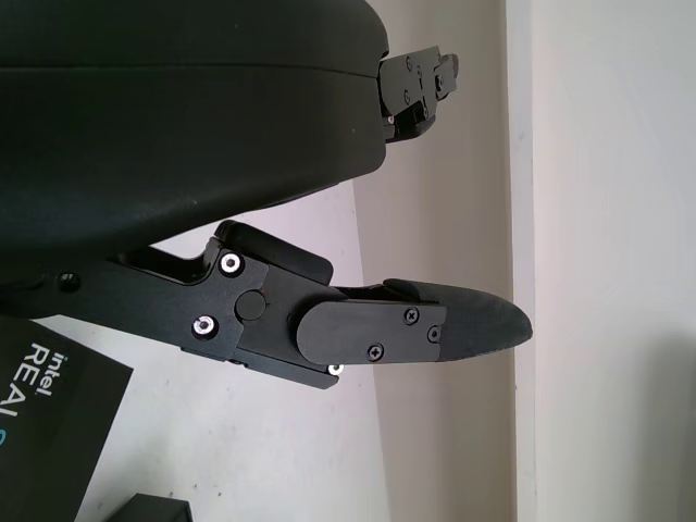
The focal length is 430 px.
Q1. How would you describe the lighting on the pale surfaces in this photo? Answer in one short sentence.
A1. The lighting is soft and fairly even, with a faint shadow at the right.

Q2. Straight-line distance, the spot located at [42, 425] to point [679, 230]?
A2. About 539 mm

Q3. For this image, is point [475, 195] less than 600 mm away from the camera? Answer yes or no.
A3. Yes

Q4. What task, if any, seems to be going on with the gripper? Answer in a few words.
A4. No clear task; holding nothing visible

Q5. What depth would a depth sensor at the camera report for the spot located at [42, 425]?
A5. About 135 mm

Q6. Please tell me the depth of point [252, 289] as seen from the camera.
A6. About 77 mm

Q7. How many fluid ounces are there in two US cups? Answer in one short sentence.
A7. Two US cups equal 16 US fluid ounces.

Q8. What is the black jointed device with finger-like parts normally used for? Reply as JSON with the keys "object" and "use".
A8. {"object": "robot gripper", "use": "grasping and holding objects"}

